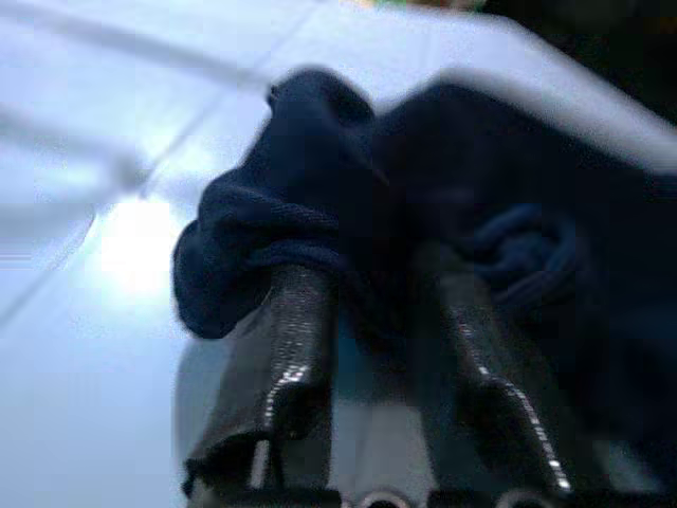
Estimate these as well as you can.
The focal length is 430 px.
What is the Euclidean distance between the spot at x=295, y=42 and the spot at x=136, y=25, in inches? 4in
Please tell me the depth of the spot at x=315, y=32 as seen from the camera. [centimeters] 34cm
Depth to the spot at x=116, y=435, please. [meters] 0.10m
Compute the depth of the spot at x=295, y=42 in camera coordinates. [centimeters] 31cm
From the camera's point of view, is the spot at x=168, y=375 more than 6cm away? yes
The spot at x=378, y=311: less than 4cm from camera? no
